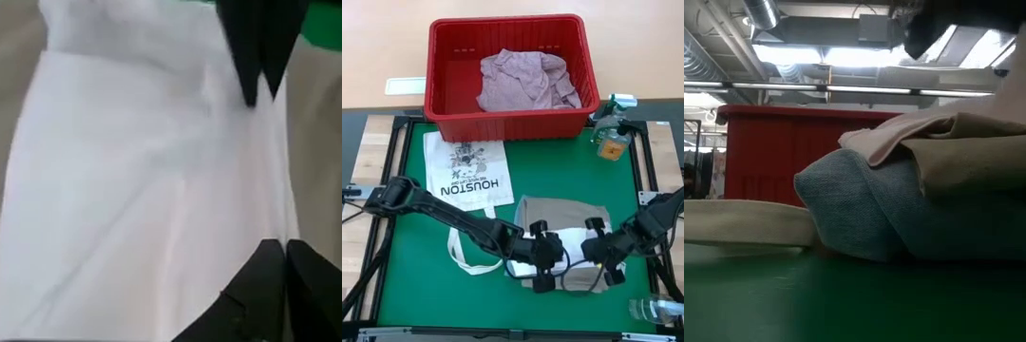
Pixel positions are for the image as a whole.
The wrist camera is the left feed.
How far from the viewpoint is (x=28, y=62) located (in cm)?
22.8

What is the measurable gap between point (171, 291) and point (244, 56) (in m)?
0.092

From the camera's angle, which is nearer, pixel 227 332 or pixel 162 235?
pixel 227 332

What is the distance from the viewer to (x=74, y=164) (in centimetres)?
19.1

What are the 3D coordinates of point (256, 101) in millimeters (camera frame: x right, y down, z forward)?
(31, -25, 150)

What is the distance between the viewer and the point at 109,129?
197 millimetres

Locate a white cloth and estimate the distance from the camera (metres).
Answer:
(137, 198), 0.182 metres

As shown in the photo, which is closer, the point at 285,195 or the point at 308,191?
the point at 285,195

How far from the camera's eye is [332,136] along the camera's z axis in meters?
0.201

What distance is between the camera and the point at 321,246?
0.586 feet

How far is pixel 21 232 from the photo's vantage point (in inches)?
7.13

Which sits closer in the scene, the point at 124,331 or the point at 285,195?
the point at 285,195

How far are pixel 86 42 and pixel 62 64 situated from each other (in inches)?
0.65

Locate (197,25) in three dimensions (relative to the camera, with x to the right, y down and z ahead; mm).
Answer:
(14, -71, 209)

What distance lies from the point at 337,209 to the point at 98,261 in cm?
10.6

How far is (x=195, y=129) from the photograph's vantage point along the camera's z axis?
18.9 centimetres

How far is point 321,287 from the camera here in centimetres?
7.4

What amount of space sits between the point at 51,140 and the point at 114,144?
28 millimetres
